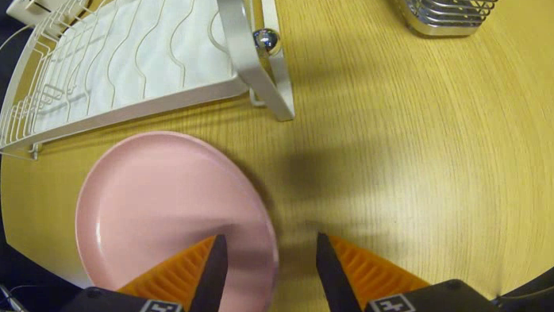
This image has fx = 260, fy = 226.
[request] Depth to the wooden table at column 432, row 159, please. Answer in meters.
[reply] 0.151
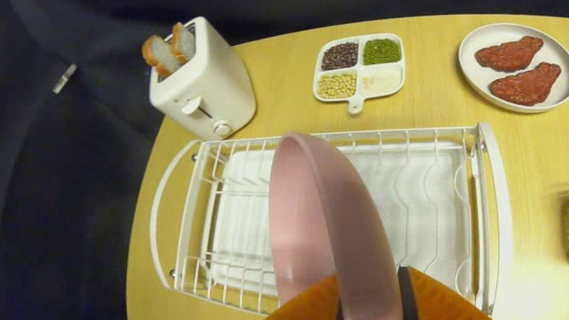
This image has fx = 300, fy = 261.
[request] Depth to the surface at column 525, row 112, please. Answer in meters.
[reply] 0.315
